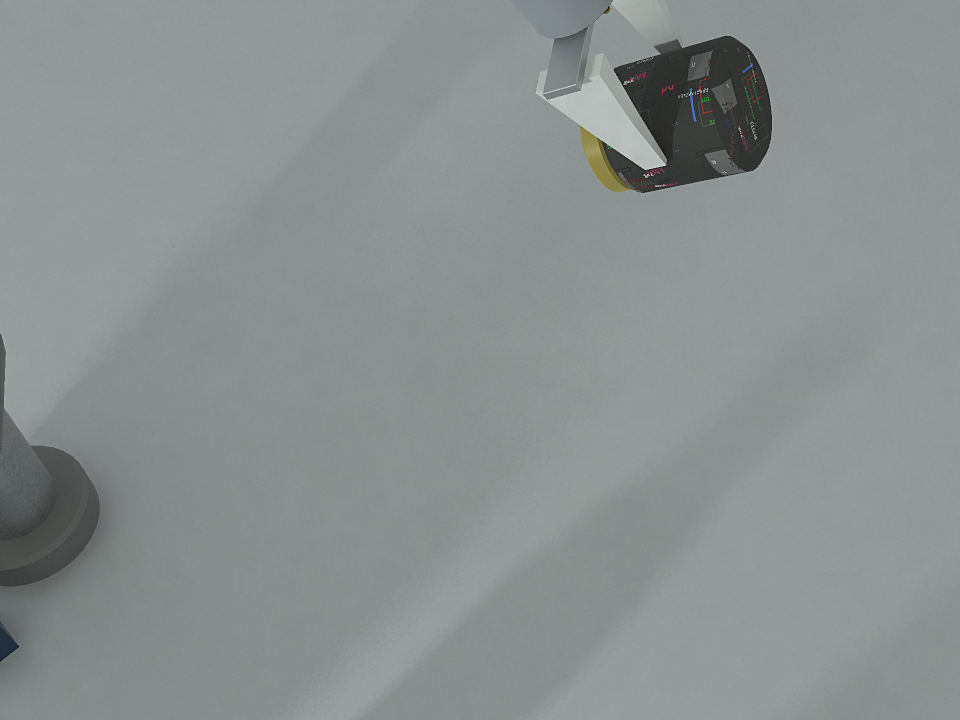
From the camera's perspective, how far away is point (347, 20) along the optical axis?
1311 millimetres

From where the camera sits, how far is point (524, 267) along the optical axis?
1.057 meters

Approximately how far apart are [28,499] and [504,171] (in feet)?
1.830

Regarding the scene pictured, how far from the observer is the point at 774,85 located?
1197 millimetres

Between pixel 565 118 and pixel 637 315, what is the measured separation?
28.0 centimetres

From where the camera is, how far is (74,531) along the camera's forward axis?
874 millimetres

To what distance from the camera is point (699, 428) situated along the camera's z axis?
0.935 metres

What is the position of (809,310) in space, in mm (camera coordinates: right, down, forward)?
(298, -45, 1006)

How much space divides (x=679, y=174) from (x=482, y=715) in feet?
1.324

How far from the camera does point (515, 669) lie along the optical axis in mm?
816

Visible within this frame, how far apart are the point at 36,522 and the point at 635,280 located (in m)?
0.559

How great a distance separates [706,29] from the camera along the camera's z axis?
1.263 m

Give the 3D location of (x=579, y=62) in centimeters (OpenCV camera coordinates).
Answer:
(5.5, -16.5, 61.7)

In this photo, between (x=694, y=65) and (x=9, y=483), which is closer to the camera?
(x=694, y=65)

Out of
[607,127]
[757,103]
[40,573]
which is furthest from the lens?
[40,573]

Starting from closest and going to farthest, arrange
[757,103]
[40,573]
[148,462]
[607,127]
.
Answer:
1. [607,127]
2. [757,103]
3. [40,573]
4. [148,462]

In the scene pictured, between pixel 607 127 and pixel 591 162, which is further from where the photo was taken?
pixel 591 162

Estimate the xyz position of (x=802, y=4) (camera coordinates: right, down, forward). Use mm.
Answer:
(372, -410, 1281)

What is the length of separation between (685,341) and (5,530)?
0.585 meters

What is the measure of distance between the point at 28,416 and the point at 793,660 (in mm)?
673

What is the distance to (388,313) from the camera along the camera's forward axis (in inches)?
40.62

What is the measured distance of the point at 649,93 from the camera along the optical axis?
0.694 meters

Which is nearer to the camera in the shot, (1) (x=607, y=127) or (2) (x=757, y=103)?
(1) (x=607, y=127)
